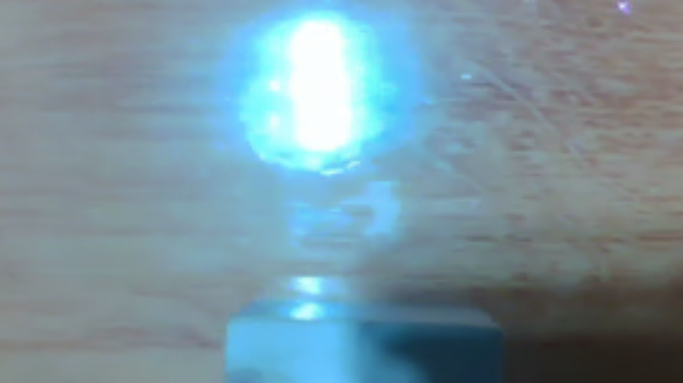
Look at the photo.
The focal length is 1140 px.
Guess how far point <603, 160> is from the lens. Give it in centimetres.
approx. 25.2 cm
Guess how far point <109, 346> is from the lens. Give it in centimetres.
approx. 25.3 cm
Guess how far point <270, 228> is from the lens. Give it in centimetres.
approx. 25.3 cm
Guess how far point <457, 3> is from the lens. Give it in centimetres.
approx. 25.3 cm
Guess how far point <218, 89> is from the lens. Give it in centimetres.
approx. 25.3 cm
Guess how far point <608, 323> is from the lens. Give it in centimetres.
approx. 25.2 cm
